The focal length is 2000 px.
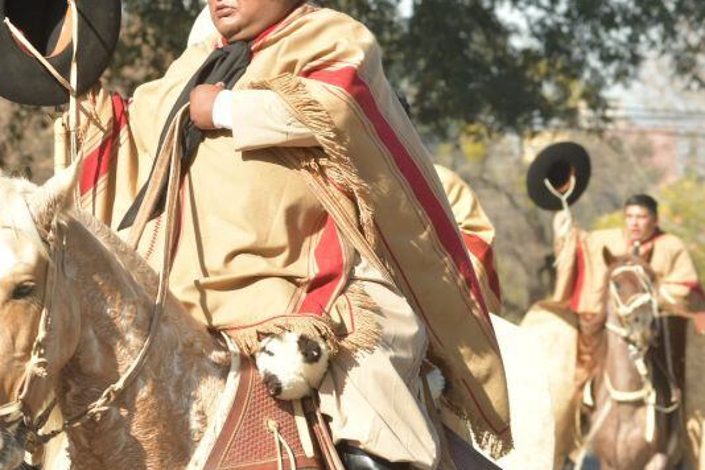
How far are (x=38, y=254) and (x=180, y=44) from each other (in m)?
17.2

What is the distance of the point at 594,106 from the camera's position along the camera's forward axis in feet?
80.1

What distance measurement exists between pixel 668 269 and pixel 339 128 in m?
8.66

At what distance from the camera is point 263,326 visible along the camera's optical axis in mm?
5195

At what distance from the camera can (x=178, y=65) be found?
5.84m

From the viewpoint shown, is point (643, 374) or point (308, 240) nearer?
point (308, 240)

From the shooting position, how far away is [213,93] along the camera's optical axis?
5.37 metres

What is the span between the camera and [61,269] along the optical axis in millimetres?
4627

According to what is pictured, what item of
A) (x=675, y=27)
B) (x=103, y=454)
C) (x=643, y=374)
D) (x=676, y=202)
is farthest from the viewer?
(x=676, y=202)

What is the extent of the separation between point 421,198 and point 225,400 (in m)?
0.98

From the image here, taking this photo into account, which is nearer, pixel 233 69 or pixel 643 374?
pixel 233 69

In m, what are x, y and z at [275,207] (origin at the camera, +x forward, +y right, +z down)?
(5.36, -0.21, -0.07)

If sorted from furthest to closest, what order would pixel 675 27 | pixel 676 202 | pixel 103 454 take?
pixel 676 202 > pixel 675 27 > pixel 103 454

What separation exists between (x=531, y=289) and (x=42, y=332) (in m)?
50.5

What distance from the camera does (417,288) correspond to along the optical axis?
5.79 metres

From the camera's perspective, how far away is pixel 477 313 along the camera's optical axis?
6086mm

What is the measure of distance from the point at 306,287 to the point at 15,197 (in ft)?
3.55

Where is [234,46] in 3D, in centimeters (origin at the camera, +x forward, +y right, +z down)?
(565, -33, -53)

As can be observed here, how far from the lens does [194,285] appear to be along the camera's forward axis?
211 inches

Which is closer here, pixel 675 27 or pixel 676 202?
pixel 675 27

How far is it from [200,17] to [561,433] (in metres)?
7.02

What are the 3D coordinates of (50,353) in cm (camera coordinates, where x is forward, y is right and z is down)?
(455, -69, 27)

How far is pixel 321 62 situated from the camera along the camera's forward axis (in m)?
5.50
